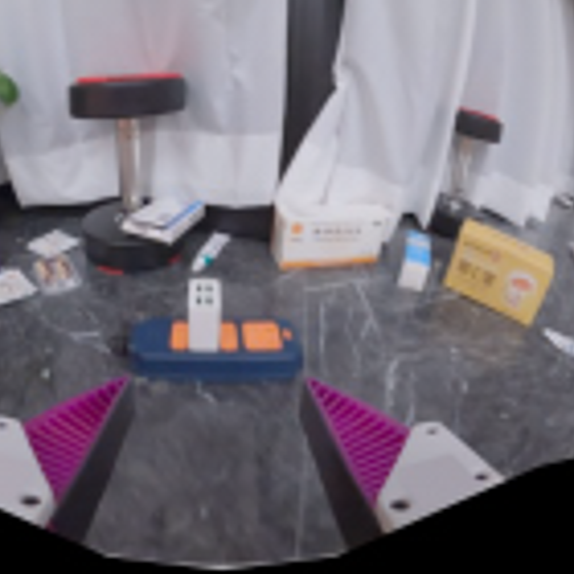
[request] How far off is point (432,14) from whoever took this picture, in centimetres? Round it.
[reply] 38 cm
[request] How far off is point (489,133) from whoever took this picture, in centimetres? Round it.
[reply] 57 cm
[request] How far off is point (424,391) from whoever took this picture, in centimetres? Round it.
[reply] 36 cm
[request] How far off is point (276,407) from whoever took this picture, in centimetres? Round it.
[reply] 32 cm
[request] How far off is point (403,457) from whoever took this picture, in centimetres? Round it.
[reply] 9 cm
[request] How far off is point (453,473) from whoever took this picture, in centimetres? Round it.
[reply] 8 cm
